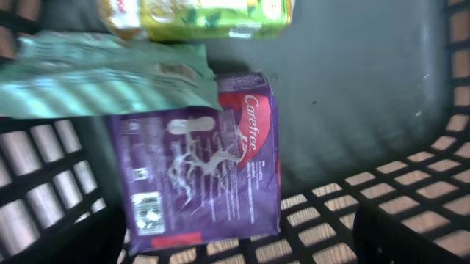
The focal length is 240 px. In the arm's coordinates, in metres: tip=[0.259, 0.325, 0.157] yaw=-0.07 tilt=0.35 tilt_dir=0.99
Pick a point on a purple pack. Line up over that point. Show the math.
Purple pack: pixel (198, 152)
Where the gripper would land: (215, 165)
Gap right in the image ≈ -0.012 m
Gap up in the image ≈ 0.010 m
Image right, in the arm's axes = (cos(yaw), sin(yaw)) = (cos(-0.07), sin(-0.07)) = (0.998, -0.070)
Image up, in the arm's axes = (-sin(yaw), cos(yaw)) = (0.070, 0.998)
Move = gap right · image right + gap up · image up = -0.012 · (0.998, -0.070) + 0.010 · (0.070, 0.998) = (-0.011, 0.011) m
Target = tip + move = (0.259, 0.325) + (-0.011, 0.011) = (0.248, 0.336) m
Distance to move = √((-0.011)² + 0.011²) = 0.016 m
Lined up to begin with (within 0.02 m)? 0.016 < 0.02, so yes
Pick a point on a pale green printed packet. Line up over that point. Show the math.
Pale green printed packet: pixel (77, 75)
Where the gripper would land: (215, 165)
Gap right in the image ≈ -0.079 m
Gap up in the image ≈ 0.059 m
Image right, in the arm's axes = (cos(yaw), sin(yaw)) = (cos(-0.07), sin(-0.07)) = (0.998, -0.070)
Image up, in the arm's axes = (-sin(yaw), cos(yaw)) = (0.070, 0.998)
Move = gap right · image right + gap up · image up = -0.079 · (0.998, -0.070) + 0.059 · (0.070, 0.998) = (-0.075, 0.064) m
Target = tip + move = (0.259, 0.325) + (-0.075, 0.064) = (0.184, 0.389) m
Distance to move = √((-0.075)² + 0.064²) = 0.099 m
Lined up to begin with (within 0.02 m)? 0.099 ≥ 0.02, so no
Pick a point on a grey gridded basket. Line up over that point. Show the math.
Grey gridded basket: pixel (364, 66)
Where the gripper would land: (215, 165)
Gap right in the image ≈ 0.157 m
Gap up in the image ≈ 0.081 m
Image right, in the arm's axes = (cos(yaw), sin(yaw)) = (cos(-0.07), sin(-0.07)) = (0.998, -0.070)
Image up, in the arm's axes = (-sin(yaw), cos(yaw)) = (0.070, 0.998)
Move = gap right · image right + gap up · image up = 0.157 · (0.998, -0.070) + 0.081 · (0.070, 0.998) = (0.162, 0.070) m
Target = tip + move = (0.259, 0.325) + (0.162, 0.070) = (0.421, 0.395) m
Distance to move = √(0.162² + 0.070²) = 0.176 m
Lined up to begin with (within 0.02 m)? 0.176 ≥ 0.02, so no
